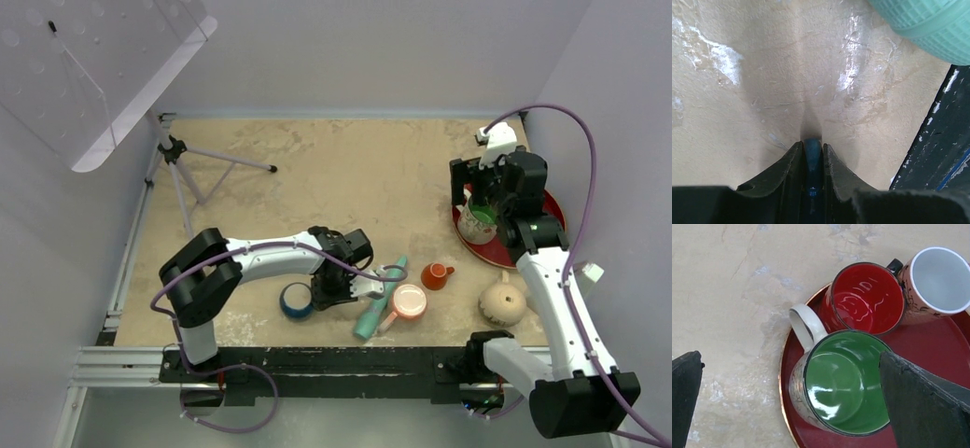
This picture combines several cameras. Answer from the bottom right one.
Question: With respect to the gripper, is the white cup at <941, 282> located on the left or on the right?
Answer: right

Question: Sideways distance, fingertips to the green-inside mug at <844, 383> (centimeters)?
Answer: 6.9 right

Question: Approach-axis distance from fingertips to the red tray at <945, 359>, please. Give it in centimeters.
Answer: 17.3

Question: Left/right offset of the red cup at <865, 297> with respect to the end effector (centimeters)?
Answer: 10.2 right

